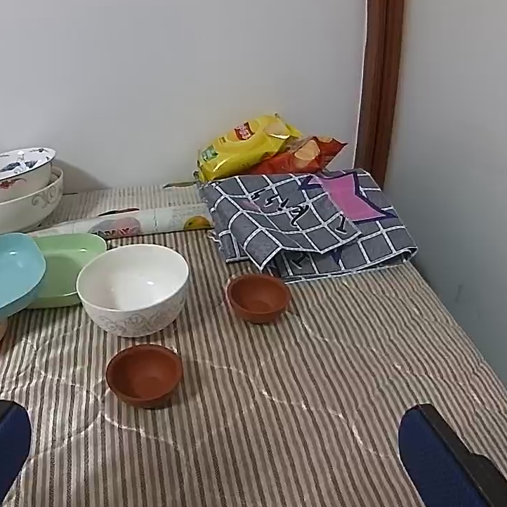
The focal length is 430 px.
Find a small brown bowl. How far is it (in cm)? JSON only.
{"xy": [145, 373], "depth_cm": 41.3}
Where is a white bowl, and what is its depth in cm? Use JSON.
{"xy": [134, 287], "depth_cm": 50.5}
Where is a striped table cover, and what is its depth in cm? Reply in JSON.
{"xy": [259, 496], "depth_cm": 31.9}
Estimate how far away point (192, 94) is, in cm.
71.4
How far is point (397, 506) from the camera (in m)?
0.30
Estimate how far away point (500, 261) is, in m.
0.52
